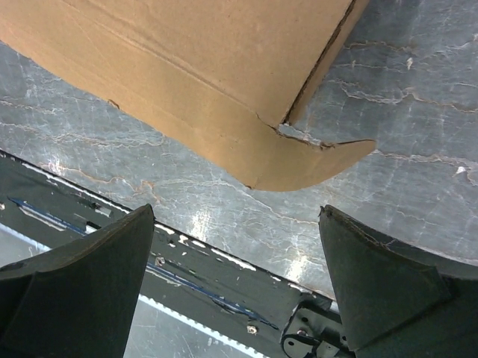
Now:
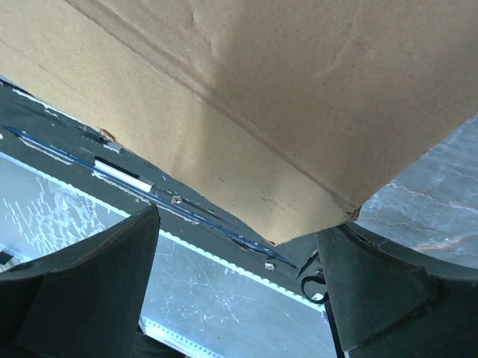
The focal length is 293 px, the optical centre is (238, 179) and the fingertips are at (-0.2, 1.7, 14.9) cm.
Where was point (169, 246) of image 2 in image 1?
[153, 315]
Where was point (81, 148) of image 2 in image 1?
[75, 214]
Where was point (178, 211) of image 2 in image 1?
[161, 273]
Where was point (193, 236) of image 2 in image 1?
[175, 301]
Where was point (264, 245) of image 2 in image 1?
[245, 306]
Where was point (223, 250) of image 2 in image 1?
[206, 315]
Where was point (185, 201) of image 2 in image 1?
[168, 262]
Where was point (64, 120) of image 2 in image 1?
[63, 188]
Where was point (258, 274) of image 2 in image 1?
[242, 342]
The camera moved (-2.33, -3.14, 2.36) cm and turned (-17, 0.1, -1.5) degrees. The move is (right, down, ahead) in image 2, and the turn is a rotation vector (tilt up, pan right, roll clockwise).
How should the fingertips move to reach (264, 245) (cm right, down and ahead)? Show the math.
Match in image 1: (245, 306)
Lens distortion: small
With the camera's turn undone = (245, 306) rotated by (17, -0.1, 1.5) degrees = (242, 212)
Parallax in y = 212 - 245 = -33 px
Pixels from centre = 212 - 179 = 33 px
Depth = (focal length × move down - pixels from centre × move ahead) / parallax = (293 × (-3.14) - 33 × 2.36) / (-33) = (-920.02 - 77.88) / (-33) = -997.9 / (-33) = 30.2 cm
Right of the camera = (x - centre x) × depth / focal length = (264 - 238) × 30.2 / 293 = 2.7 cm
Down from the camera = (y - centre y) × depth / focal length = (245 - 179) × 30.2 / 293 = 6.8 cm
Offset = (right, down, depth) - fingertips = (2.7, 6.8, 30.2) - (-0.2, 1.7, 14.9) = (2.9, 5.1, 15.3) cm
If I closed now, would that point be between the fingertips? no
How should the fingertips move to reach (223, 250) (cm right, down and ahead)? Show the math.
Match in image 1: (206, 315)
Lens distortion: small
With the camera's turn undone = (206, 315) rotated by (17, -0.1, 1.5) degrees = (206, 219)
Parallax in y = 219 - 250 = -31 px
Pixels from centre = 219 - 179 = 40 px
Depth = (focal length × move down - pixels from centre × move ahead) / parallax = (293 × (-3.14) - 40 × 2.36) / (-31) = (-920.02 - 94.4) / (-31) = -1014.42 / (-31) = 32.7 cm
Right of the camera = (x - centre x) × depth / focal length = (223 - 238) × 32.7 / 293 = -1.7 cm
Down from the camera = (y - centre y) × depth / focal length = (250 - 179) × 32.7 / 293 = 7.9 cm
Offset = (right, down, depth) - fingertips = (-1.7, 7.9, 32.7) - (-0.2, 1.7, 14.9) = (-1.5, 6.2, 17.8) cm
If I closed now, would that point be between the fingertips? no
